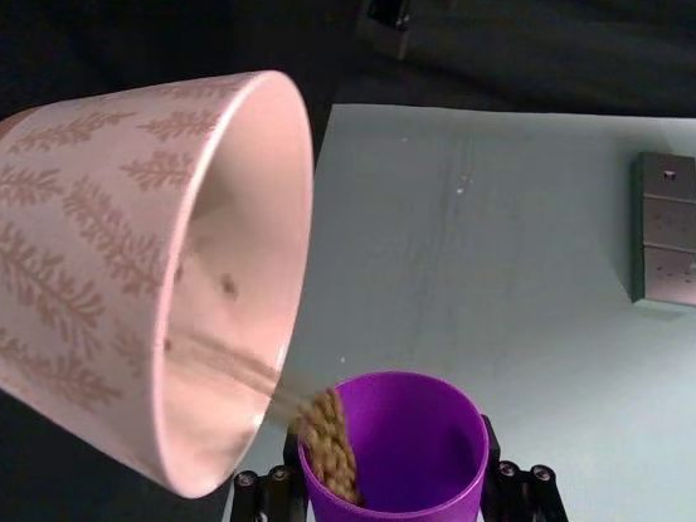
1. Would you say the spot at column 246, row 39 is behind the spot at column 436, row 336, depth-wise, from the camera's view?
No.
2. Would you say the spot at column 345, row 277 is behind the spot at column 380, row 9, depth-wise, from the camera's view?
Yes.
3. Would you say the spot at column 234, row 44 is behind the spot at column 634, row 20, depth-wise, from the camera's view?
No.
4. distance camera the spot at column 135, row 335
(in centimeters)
10.6
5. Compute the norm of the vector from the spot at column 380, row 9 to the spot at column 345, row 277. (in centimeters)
56.5
